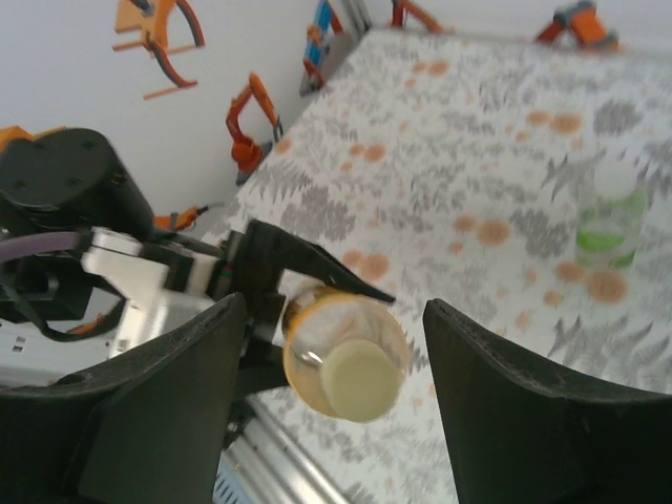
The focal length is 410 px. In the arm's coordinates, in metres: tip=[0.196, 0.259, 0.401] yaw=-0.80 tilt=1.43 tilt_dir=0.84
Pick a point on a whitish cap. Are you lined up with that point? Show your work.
Whitish cap: at (615, 176)
Going straight down, the gripper lands at: (385, 347)
Error right in the image ≈ 0.164 m
Error up in the image ≈ 0.183 m
Image right, in the arm's axes = (cos(yaw), sin(yaw)) = (cos(-0.80), sin(-0.80)) = (0.697, -0.717)
Image up, in the arm's axes = (-sin(yaw), cos(yaw)) = (0.717, 0.697)
Move = error right × image right + error up × image up = 0.164 × (0.697, -0.717) + 0.183 × (0.717, 0.697) = (0.246, 0.010) m
Target = tip + move = (0.196, 0.259) + (0.246, 0.010) = (0.442, 0.269) m
Length of the move = √(0.246² + 0.010²) = 0.246 m
Lined up (within 0.02 m)? 0.246 ≥ 0.02, so no
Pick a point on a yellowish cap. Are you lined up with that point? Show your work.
Yellowish cap: at (359, 383)
Going straight down, the gripper lands at: (385, 347)
Error right in the image ≈ -0.002 m
Error up in the image ≈ -0.022 m
Image right, in the arm's axes = (cos(yaw), sin(yaw)) = (cos(-0.80), sin(-0.80)) = (0.697, -0.717)
Image up, in the arm's axes = (-sin(yaw), cos(yaw)) = (0.717, 0.697)
Move = error right × image right + error up × image up = -0.002 × (0.697, -0.717) + (-0.022) × (0.717, 0.697) = (-0.017, -0.014) m
Target = tip + move = (0.196, 0.259) + (-0.017, -0.014) = (0.179, 0.245) m
Length of the move = √((-0.017)² + (-0.014)²) = 0.022 m
Lined up (within 0.02 m)? 0.022 ≥ 0.02, so no
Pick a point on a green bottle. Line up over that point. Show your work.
Green bottle: at (608, 221)
Going straight down, the gripper lands at: (385, 347)
Error right in the image ≈ 0.157 m
Error up in the image ≈ 0.167 m
Image right, in the arm's axes = (cos(yaw), sin(yaw)) = (cos(-0.80), sin(-0.80)) = (0.697, -0.717)
Image up, in the arm's axes = (-sin(yaw), cos(yaw)) = (0.717, 0.697)
Move = error right × image right + error up × image up = 0.157 × (0.697, -0.717) + 0.167 × (0.717, 0.697) = (0.229, 0.004) m
Target = tip + move = (0.196, 0.259) + (0.229, 0.004) = (0.425, 0.263) m
Length of the move = √(0.229² + 0.004²) = 0.229 m
Already lined up (within 0.02 m)? 0.229 ≥ 0.02, so no
